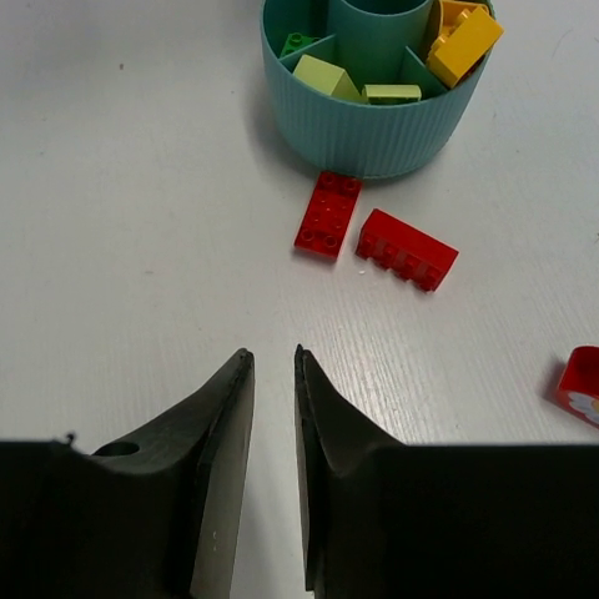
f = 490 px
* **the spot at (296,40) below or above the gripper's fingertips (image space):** above
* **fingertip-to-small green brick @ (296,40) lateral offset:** right 0.5cm
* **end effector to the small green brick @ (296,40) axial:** 26.3cm
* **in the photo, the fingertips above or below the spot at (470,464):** above
